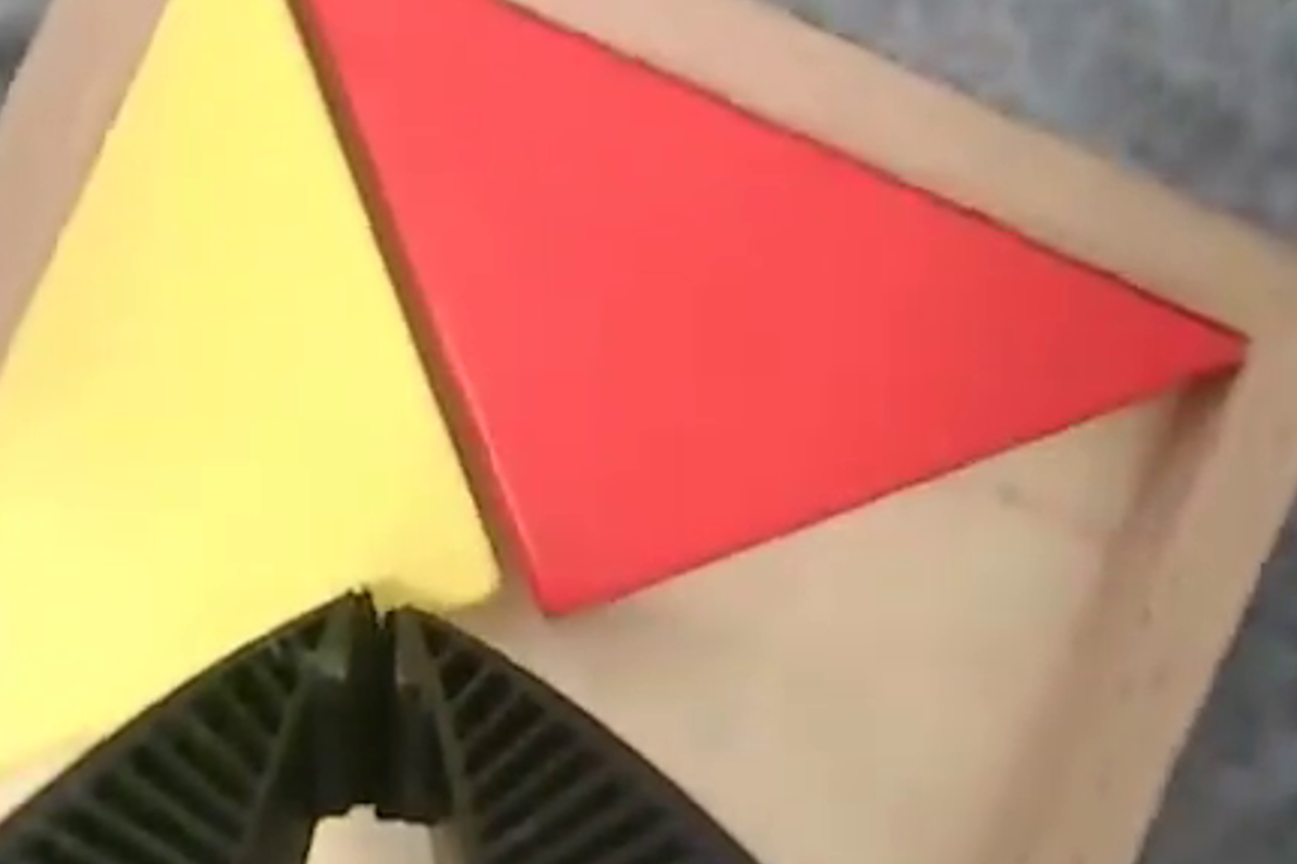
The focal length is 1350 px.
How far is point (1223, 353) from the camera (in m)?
0.124
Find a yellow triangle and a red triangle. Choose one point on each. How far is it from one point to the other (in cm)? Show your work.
Yellow triangle: at (157, 422), depth ≈ 12.2 cm
Red triangle: at (687, 311), depth ≈ 12.2 cm
Difference across the image ≈ 4.9 cm
Depth difference = 12.2 − 12.2 = 0.0 cm
Total distance = √(difference across the image² + depth difference²) = √(4.9² + 0.0²) = 4.9 cm
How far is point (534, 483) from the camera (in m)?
0.121
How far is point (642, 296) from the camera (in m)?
0.122
